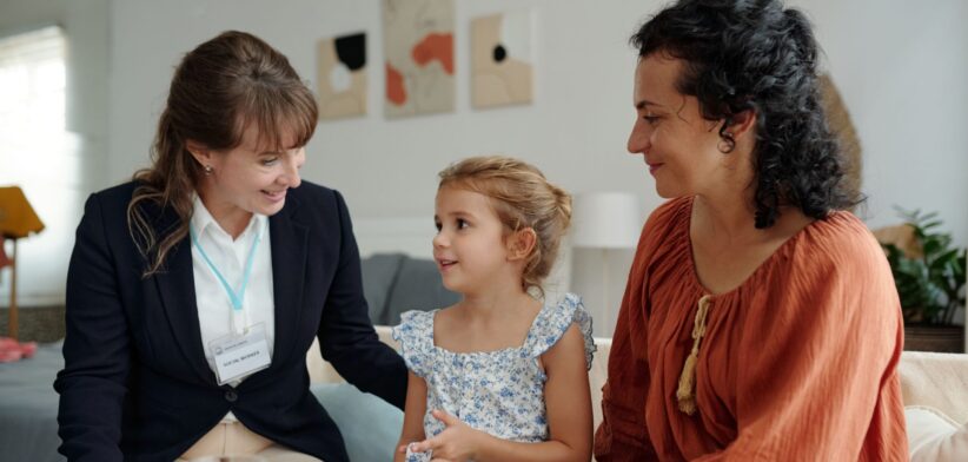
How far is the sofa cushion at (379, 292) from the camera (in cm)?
399.7
